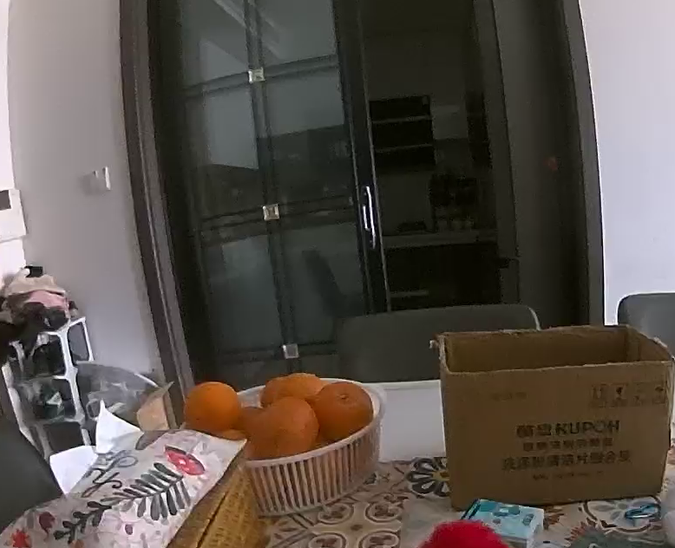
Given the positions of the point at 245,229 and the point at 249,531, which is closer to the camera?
the point at 249,531

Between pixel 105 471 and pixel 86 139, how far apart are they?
1.802 metres

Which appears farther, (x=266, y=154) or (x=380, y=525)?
(x=266, y=154)

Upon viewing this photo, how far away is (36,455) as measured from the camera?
77.9cm

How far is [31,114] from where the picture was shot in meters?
1.852

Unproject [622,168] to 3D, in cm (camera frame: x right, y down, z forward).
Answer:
(89.9, -39.1, 154.7)

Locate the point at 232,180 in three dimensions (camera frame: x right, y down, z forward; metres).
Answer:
(-0.372, -0.342, 1.870)

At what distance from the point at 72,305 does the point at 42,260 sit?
240 millimetres

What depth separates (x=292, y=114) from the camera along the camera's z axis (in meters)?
1.805

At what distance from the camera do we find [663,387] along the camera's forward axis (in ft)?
1.402

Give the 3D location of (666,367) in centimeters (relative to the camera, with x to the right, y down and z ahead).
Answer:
(30.6, 7.3, 42.5)

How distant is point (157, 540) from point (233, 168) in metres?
1.664

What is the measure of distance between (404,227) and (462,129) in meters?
0.444

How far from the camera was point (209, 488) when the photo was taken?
1.348 ft

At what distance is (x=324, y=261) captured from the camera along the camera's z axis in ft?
6.099

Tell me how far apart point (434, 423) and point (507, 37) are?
1.600 meters

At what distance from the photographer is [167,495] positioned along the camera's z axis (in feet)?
1.165

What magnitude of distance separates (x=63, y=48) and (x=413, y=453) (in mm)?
2028

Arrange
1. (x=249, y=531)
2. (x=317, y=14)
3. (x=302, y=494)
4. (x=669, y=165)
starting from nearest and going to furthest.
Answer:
(x=249, y=531) < (x=302, y=494) < (x=669, y=165) < (x=317, y=14)

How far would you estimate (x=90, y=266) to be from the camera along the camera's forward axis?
1.885 meters

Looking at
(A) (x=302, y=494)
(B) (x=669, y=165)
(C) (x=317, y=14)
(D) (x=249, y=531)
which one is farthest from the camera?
(C) (x=317, y=14)

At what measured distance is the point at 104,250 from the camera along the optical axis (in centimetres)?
186.8

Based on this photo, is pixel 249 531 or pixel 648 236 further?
pixel 648 236
